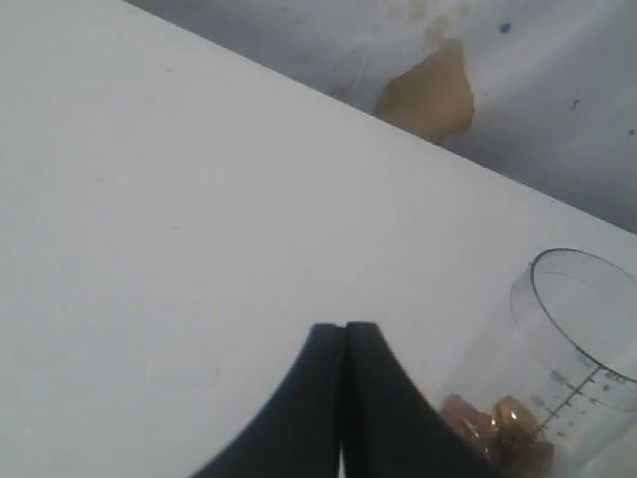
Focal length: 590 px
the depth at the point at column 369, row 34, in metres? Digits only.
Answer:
0.674
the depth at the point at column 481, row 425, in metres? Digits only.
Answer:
0.321
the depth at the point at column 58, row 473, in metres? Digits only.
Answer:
0.306
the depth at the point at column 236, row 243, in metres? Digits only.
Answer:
0.460
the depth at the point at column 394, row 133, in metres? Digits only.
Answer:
0.677
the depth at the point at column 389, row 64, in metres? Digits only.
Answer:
0.686
